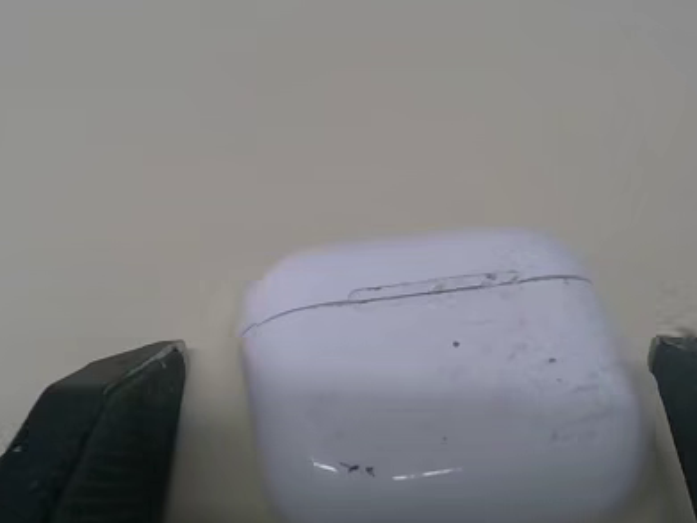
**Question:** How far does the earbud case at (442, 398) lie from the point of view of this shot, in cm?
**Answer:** 8.2 centimetres.

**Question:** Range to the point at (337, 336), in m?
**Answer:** 0.087 metres.

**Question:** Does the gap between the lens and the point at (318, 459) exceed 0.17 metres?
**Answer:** No.

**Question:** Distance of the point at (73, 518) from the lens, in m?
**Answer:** 0.063 metres.

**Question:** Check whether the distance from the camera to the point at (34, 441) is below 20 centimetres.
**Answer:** Yes.

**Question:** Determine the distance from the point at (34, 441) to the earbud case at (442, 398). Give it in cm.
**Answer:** 4.4 centimetres.

